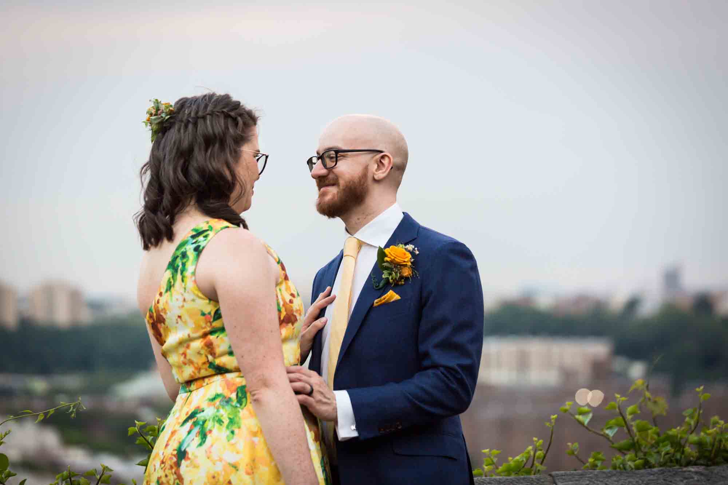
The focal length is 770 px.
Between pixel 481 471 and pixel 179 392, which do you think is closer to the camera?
pixel 179 392

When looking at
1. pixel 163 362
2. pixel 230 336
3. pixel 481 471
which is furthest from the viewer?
pixel 481 471

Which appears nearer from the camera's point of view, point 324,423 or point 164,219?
point 164,219

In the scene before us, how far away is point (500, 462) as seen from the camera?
5059 mm

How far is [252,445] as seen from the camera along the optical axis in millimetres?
2449

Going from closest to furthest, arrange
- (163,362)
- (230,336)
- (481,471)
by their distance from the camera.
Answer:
(230,336) < (163,362) < (481,471)

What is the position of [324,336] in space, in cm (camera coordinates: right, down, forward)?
(-16, 38, 314)

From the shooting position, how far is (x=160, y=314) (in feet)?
8.31

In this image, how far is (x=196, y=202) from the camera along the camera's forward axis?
8.61 feet

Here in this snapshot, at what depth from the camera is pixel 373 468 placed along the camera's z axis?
9.48ft

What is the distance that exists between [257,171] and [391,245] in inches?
26.9

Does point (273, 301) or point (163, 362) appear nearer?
point (273, 301)

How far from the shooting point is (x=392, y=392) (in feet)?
9.27

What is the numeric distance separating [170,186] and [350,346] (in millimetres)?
922

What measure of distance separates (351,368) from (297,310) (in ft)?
1.38

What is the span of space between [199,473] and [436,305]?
1.06m

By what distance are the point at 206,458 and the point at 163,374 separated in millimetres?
620

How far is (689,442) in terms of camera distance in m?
3.94

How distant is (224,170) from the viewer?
8.63 ft

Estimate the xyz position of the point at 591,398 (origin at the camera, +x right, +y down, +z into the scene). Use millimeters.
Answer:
(1222, 840, 4125)

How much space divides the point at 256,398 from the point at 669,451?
252 centimetres

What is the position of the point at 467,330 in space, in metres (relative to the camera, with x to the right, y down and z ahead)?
(0.39, 0.33, 2.89)

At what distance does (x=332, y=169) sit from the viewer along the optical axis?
329 cm
